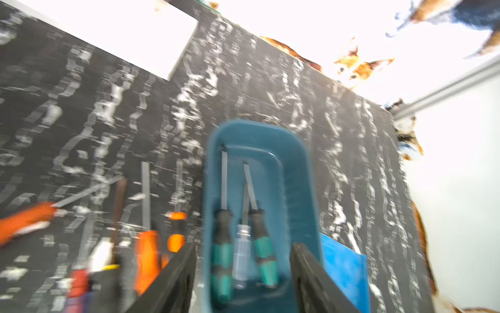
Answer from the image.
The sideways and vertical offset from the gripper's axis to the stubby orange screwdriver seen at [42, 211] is 22.7 centimeters to the left and 5.5 centimeters down.
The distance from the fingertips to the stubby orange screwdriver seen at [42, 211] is 24.9 centimeters.
